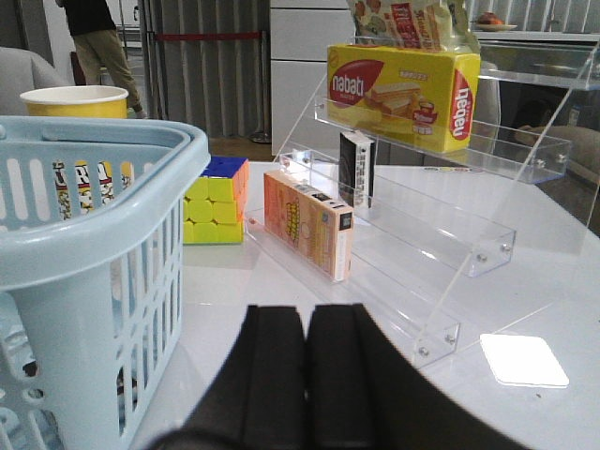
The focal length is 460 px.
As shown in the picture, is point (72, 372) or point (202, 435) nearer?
point (202, 435)

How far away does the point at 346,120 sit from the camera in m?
0.555

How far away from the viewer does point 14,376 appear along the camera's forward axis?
223mm

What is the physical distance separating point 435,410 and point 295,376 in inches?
0.99

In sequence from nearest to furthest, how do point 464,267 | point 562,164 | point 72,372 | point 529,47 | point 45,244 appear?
point 45,244 < point 72,372 < point 464,267 < point 562,164 < point 529,47

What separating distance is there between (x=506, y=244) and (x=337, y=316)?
325 mm

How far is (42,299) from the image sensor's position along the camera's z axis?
0.196 metres

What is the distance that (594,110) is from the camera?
1.251 feet

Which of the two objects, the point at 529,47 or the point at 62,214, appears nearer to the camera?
the point at 62,214

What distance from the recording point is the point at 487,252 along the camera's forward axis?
376 mm

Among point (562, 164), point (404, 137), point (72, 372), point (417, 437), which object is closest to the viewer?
point (417, 437)

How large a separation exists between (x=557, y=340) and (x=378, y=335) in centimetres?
39.7

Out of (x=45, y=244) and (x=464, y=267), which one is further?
(x=464, y=267)

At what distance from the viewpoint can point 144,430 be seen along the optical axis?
320 millimetres

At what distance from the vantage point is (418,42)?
1.617ft

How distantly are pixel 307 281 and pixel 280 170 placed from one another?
0.160 m

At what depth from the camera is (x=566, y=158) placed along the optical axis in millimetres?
389

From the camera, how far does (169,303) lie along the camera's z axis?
346 millimetres

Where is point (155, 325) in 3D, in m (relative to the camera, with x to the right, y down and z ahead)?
(-0.099, 0.078, 0.325)

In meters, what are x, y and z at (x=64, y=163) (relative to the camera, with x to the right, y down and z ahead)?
(-0.190, -0.041, 0.380)

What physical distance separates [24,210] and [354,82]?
35.7 cm

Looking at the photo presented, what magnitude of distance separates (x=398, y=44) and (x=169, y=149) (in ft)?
0.973

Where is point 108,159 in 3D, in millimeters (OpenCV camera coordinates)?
(-153, -44, 376)
